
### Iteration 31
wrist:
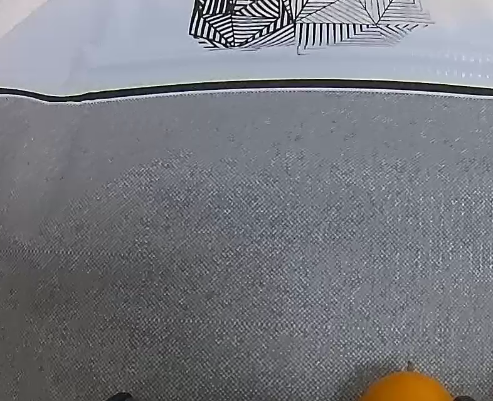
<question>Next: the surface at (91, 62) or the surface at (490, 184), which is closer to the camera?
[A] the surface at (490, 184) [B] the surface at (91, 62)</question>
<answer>[A]</answer>

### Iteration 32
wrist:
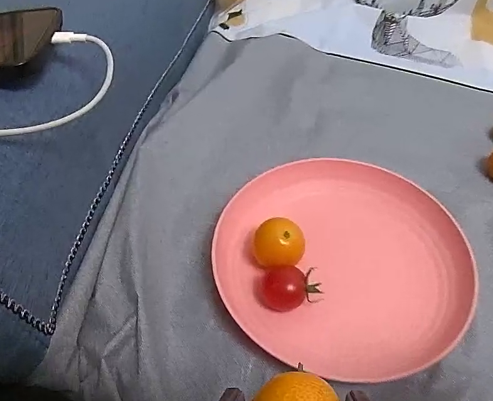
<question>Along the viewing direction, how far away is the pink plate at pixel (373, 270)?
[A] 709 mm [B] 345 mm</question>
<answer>[B]</answer>
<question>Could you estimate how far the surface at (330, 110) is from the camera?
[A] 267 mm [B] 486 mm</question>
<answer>[B]</answer>
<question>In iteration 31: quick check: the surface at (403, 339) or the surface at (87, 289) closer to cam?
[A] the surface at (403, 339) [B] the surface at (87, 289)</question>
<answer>[A]</answer>
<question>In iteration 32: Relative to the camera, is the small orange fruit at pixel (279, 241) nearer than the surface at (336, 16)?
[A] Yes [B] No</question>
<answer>[A]</answer>

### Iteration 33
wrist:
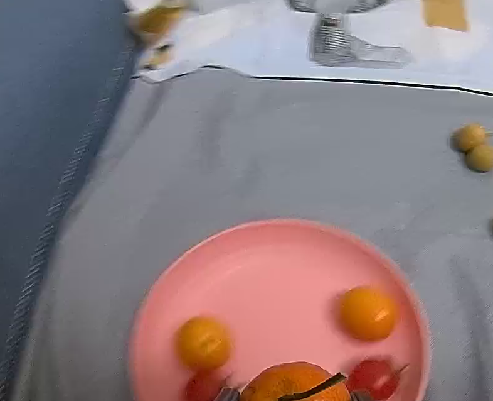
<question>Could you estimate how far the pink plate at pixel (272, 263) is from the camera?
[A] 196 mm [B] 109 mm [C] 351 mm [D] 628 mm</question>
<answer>[C]</answer>

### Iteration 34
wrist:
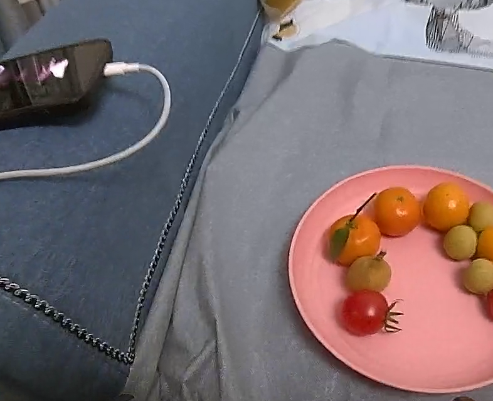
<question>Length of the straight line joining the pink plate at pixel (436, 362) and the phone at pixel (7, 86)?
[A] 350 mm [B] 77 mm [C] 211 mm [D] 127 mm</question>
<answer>[A]</answer>
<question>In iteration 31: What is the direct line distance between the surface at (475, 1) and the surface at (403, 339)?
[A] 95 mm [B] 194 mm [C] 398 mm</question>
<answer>[B]</answer>
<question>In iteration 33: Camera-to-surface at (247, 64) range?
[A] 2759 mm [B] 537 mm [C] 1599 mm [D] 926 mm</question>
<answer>[B]</answer>
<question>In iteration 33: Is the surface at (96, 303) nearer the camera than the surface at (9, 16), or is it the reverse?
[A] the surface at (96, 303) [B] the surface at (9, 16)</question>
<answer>[A]</answer>
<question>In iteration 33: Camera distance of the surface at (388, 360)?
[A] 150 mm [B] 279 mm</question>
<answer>[B]</answer>
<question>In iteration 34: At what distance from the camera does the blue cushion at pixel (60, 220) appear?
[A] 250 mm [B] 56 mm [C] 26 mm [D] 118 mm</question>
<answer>[A]</answer>
